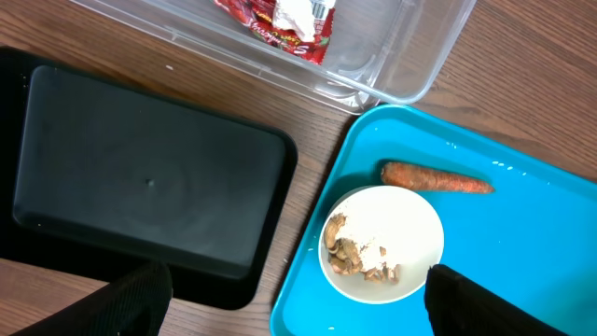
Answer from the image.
how far from the white bowl near [386, 203] are the gripper tips right now
(in m)
0.229 meters
How far does the camera sit from the red wrapper near [257, 17]? (in m)
0.248 meters
How far up or down in the gripper frame must the TCP shift to be aligned with the red wrapper near [257, 17]? (in m)
0.075 meters up
